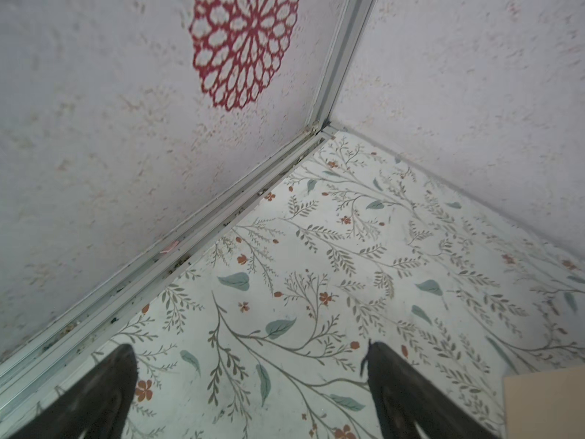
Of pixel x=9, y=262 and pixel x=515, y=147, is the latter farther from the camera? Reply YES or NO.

YES

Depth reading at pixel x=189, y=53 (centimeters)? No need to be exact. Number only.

20

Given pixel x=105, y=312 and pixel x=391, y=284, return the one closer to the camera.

pixel x=105, y=312

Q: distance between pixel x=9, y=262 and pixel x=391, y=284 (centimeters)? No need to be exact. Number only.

36

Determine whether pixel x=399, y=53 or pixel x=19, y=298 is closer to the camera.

pixel x=19, y=298

